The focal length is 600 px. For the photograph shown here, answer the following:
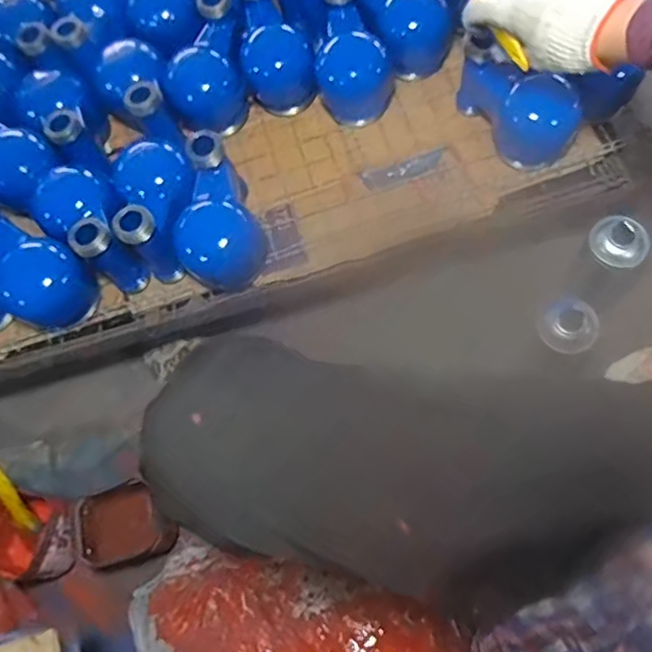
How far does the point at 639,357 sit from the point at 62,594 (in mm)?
734

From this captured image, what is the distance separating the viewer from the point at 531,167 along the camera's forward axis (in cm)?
68.3

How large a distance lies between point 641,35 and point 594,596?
0.381 meters

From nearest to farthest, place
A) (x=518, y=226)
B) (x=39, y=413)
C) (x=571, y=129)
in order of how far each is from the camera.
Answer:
1. (x=571, y=129)
2. (x=518, y=226)
3. (x=39, y=413)

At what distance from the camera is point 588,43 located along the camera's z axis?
1.575 feet

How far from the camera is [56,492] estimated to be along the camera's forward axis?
74.7 cm

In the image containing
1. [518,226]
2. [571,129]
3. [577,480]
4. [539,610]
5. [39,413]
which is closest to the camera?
[577,480]

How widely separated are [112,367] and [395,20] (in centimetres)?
57.0

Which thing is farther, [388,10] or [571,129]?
[388,10]

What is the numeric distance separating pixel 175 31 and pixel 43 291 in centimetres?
37.7

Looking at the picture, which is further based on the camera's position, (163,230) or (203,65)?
(203,65)

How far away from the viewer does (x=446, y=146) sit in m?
0.726

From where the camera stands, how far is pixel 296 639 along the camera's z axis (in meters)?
0.660

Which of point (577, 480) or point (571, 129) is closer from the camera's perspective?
point (577, 480)

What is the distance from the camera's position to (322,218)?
0.718m

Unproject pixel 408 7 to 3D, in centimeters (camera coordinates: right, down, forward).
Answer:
(10.1, -38.7, 70.4)

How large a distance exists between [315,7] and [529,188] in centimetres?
34.6

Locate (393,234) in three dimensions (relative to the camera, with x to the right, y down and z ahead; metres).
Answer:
(0.083, -0.111, 0.719)

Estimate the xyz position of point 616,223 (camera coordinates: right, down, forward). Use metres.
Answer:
(0.310, -0.110, 0.614)

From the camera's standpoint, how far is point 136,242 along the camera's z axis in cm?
62.8

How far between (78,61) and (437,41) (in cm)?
44.2

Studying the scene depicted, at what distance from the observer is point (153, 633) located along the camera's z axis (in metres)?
0.673

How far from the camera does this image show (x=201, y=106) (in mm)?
730
